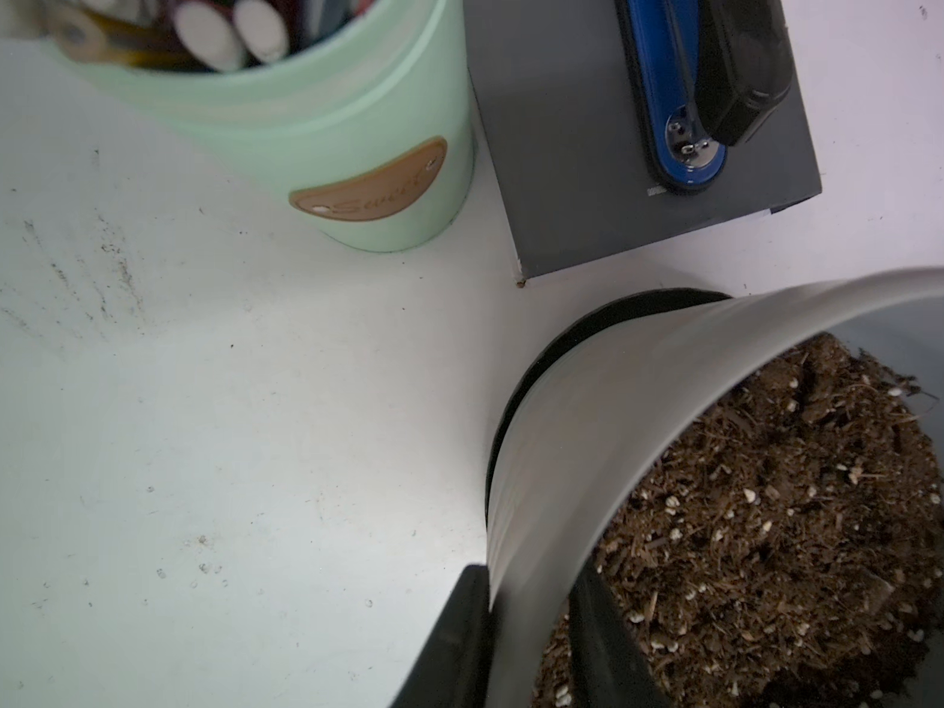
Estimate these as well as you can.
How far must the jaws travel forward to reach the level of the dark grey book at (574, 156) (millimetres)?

157 millimeters

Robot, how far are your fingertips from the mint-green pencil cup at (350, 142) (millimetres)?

117 millimeters

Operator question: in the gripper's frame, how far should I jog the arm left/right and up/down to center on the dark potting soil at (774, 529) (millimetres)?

93 millimeters right, 38 millimeters down

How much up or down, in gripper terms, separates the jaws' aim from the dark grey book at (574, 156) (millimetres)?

80 millimeters up

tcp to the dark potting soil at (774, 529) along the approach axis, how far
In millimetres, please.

48 millimeters

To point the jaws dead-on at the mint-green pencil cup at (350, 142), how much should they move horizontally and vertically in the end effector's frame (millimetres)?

50 millimeters left, 87 millimeters up

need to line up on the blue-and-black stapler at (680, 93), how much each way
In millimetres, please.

71 millimeters right, 106 millimeters up

